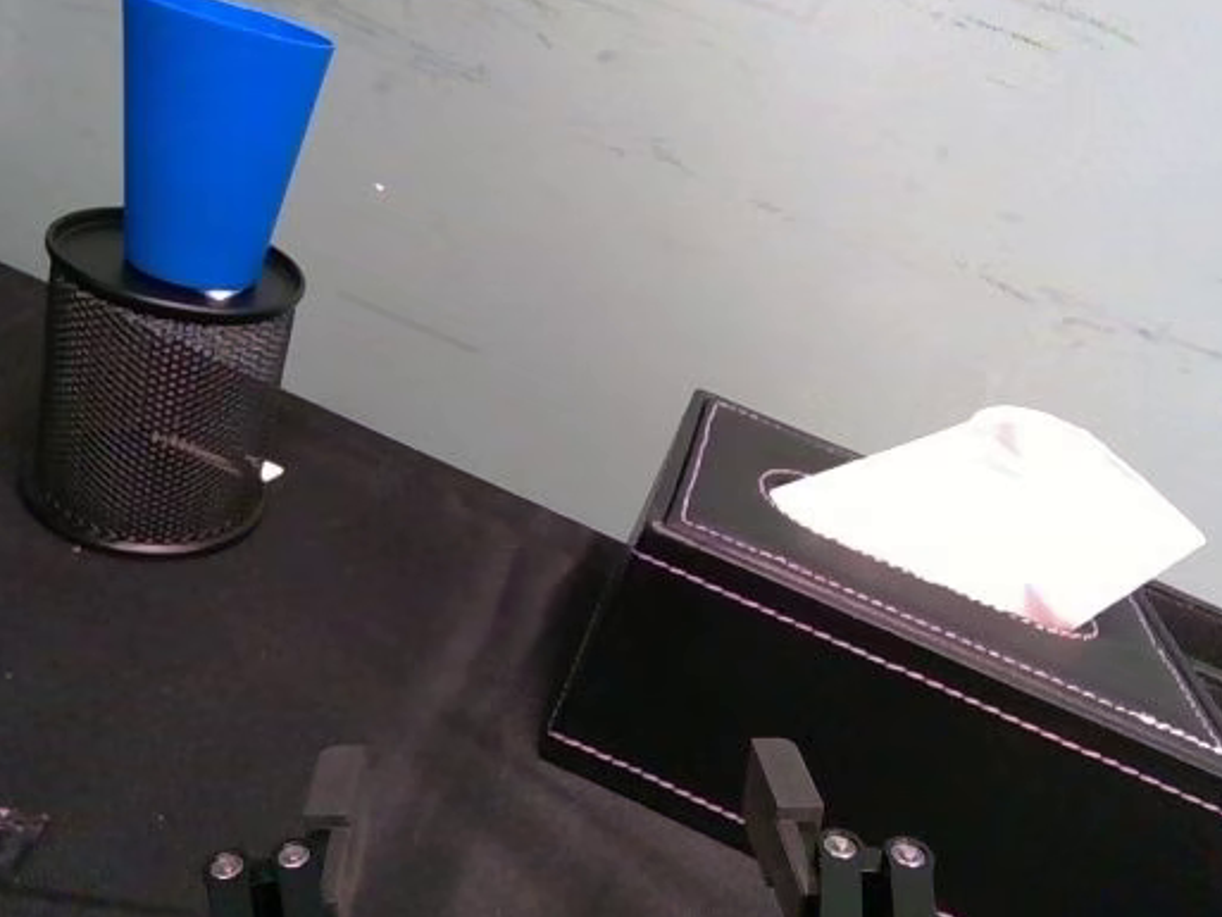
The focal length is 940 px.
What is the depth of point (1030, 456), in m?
0.28
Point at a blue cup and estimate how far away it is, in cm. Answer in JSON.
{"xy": [222, 77], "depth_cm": 26.3}
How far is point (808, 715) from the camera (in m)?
0.27
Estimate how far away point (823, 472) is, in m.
0.34
